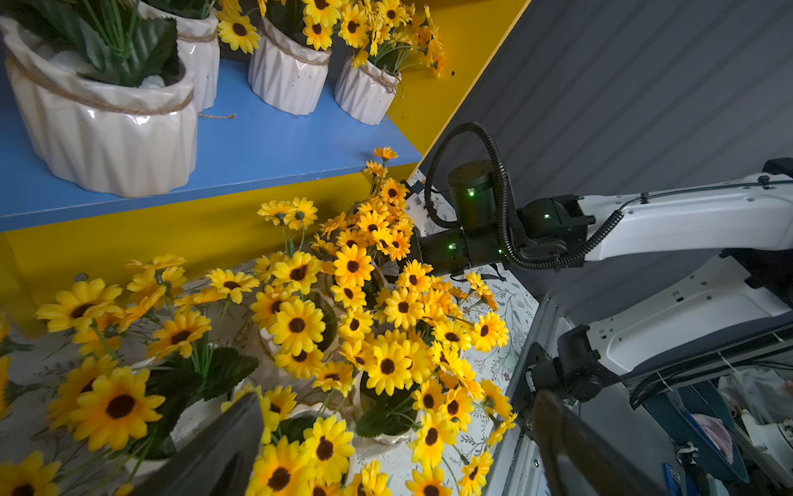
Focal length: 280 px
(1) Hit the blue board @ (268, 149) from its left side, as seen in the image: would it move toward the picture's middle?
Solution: Yes.
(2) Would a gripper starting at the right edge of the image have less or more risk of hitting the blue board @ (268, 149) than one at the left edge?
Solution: Less.
